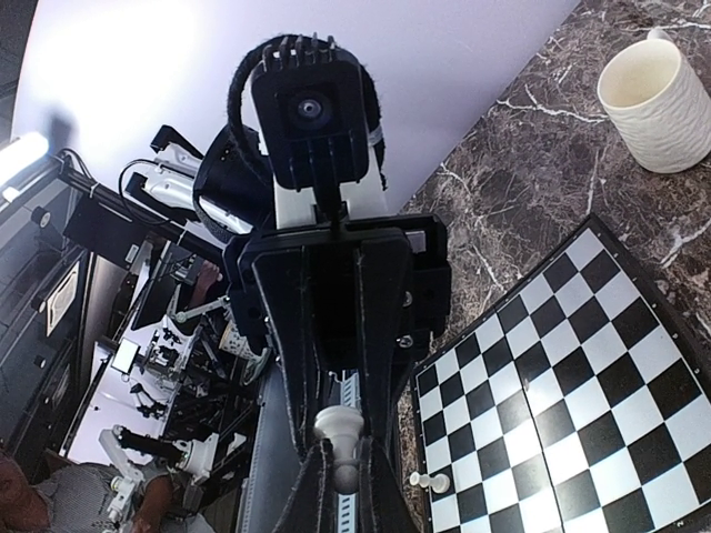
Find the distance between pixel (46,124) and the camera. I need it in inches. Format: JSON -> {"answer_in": 25.9}
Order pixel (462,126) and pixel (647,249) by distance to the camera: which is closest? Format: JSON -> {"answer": "pixel (647,249)"}
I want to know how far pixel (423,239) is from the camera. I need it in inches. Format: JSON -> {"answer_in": 6.7}
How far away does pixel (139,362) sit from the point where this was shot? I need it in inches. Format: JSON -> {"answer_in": 119.2}
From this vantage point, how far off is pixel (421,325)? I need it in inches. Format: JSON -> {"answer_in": 6.8}
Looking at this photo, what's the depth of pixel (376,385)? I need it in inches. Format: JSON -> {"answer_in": 4.4}
